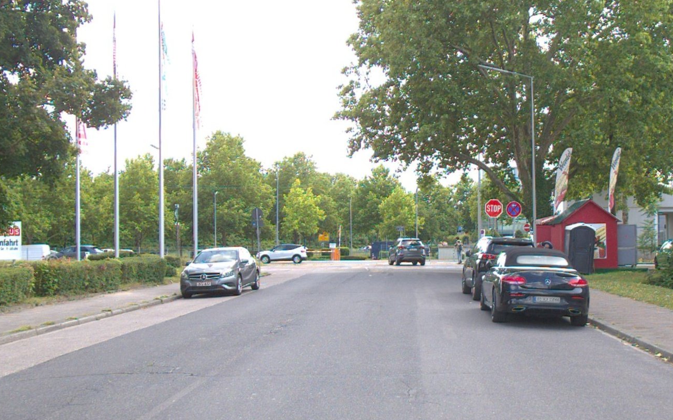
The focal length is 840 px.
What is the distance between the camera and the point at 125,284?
2792 centimetres

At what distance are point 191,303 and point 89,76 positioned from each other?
13.3 meters

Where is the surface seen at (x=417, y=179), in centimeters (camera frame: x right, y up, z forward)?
(485, 175, 5010)

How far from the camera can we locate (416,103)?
40555 mm

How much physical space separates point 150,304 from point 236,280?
3.35m

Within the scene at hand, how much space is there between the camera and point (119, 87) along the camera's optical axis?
33853 millimetres

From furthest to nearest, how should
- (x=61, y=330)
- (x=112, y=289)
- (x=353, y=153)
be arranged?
(x=353, y=153)
(x=112, y=289)
(x=61, y=330)

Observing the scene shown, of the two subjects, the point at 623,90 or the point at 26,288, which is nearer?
the point at 26,288

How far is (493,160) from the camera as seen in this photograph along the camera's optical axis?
4802 centimetres

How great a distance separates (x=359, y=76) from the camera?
1947 inches

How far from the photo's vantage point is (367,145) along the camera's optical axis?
4685 centimetres

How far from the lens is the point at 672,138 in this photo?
4031 cm

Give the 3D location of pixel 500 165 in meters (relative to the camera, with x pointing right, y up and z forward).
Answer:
(9.45, 2.43, 48.10)

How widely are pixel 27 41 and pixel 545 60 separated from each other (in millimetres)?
25644

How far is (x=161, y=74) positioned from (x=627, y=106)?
67.4 ft

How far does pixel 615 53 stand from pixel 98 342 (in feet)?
99.1

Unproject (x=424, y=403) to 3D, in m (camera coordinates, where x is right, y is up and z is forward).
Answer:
(0.84, -1.75, 7.92)

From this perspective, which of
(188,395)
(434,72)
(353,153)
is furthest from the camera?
(353,153)

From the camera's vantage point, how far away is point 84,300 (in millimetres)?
23349

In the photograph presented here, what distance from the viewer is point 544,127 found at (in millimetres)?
45566

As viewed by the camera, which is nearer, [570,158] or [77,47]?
[77,47]

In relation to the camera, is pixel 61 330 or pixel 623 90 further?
pixel 623 90

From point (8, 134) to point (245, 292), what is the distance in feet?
38.3
